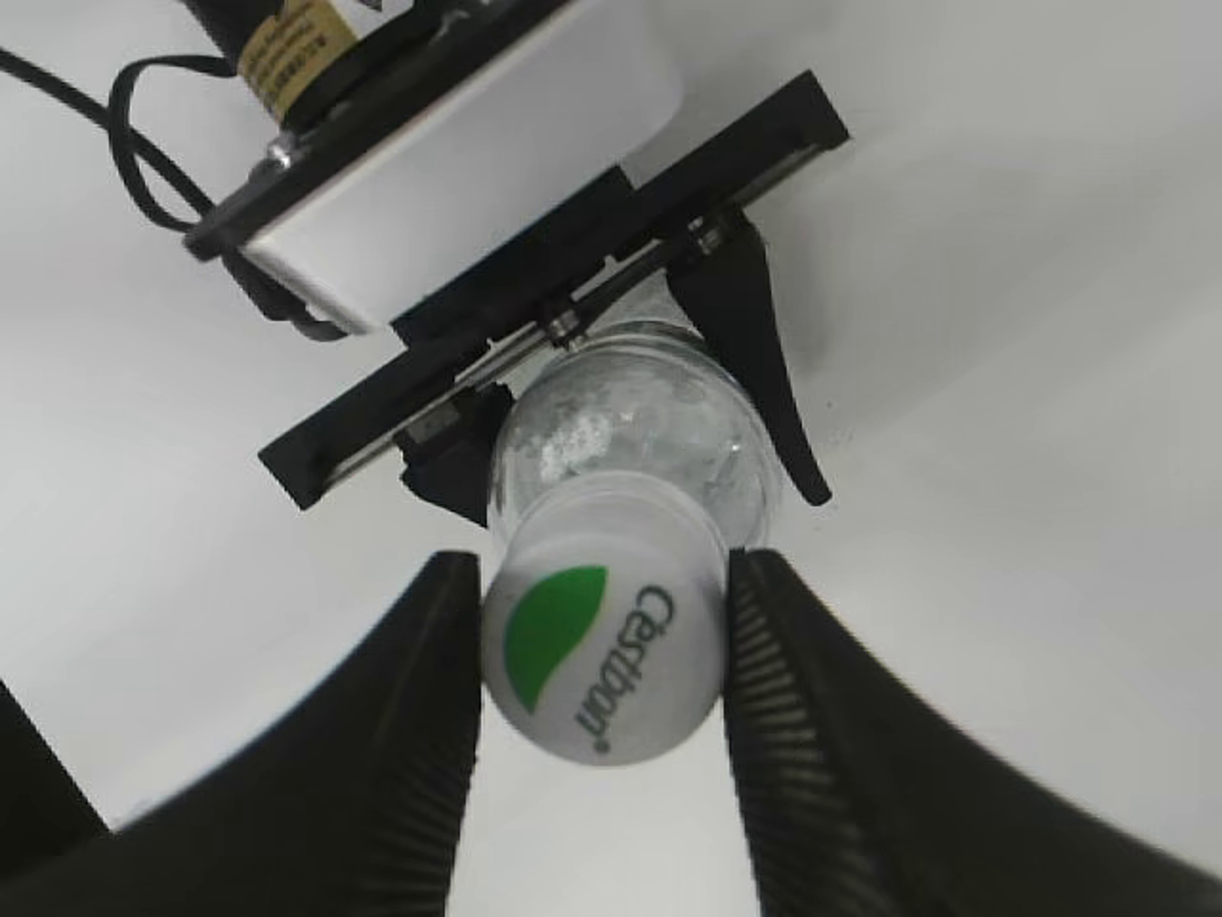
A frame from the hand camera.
The breadth of the white cap is about 2.7 centimeters.
The distance from the camera to the white cap is 10.3 centimeters.
